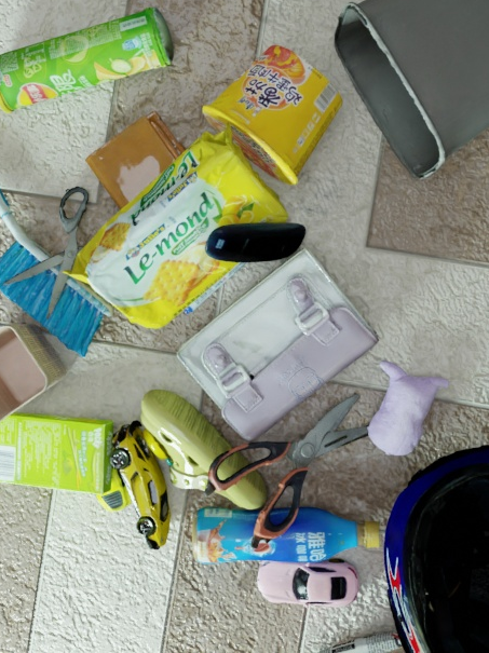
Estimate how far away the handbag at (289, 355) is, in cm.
115.6
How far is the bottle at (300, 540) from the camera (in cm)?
117.1
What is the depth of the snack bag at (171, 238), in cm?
114.1
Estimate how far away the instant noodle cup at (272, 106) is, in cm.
113.5
